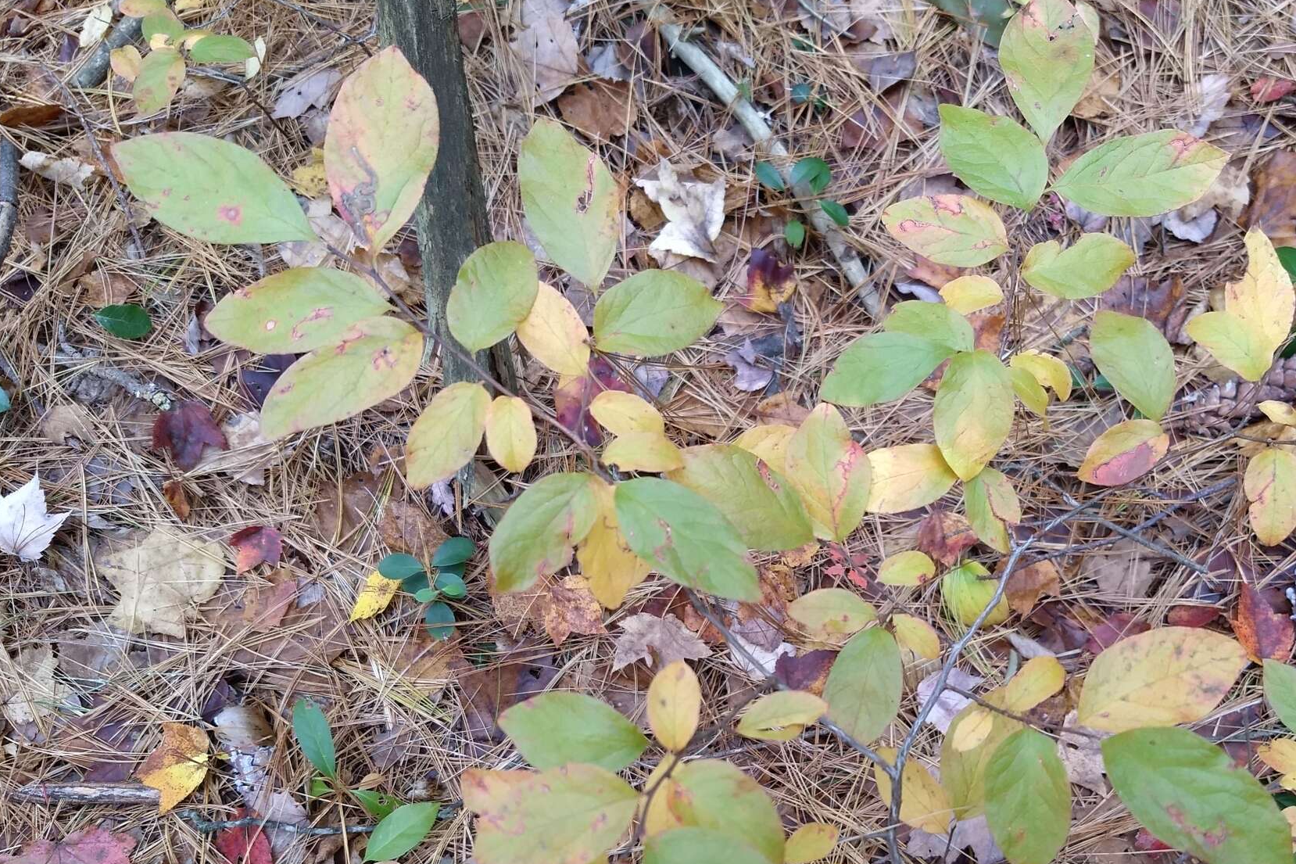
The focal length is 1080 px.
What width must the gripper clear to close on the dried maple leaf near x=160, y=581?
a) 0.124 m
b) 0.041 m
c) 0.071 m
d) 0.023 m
c
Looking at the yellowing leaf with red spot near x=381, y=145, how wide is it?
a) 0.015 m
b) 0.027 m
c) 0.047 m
c
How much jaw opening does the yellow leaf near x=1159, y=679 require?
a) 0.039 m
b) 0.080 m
a
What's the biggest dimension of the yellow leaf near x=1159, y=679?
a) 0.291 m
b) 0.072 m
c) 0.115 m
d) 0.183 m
b
